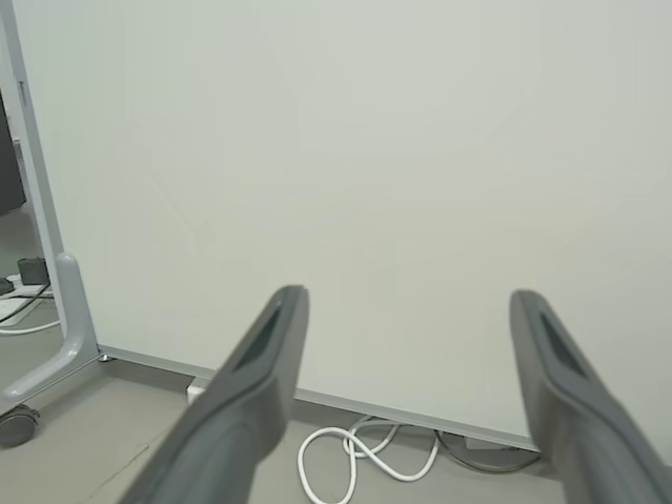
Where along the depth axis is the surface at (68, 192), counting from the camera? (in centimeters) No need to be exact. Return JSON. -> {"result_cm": 84}
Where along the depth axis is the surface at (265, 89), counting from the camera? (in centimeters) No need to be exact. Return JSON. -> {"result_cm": 64}
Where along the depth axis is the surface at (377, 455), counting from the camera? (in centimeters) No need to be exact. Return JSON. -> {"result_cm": 74}
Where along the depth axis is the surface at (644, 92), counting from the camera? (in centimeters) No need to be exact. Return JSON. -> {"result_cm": 47}
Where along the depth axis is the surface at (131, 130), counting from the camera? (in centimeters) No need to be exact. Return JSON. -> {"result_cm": 75}
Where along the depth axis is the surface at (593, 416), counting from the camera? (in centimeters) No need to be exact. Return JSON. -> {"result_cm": 7}
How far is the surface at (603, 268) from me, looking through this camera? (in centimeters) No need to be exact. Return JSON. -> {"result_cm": 53}
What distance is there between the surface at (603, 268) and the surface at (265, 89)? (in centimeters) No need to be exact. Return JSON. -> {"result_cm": 45}
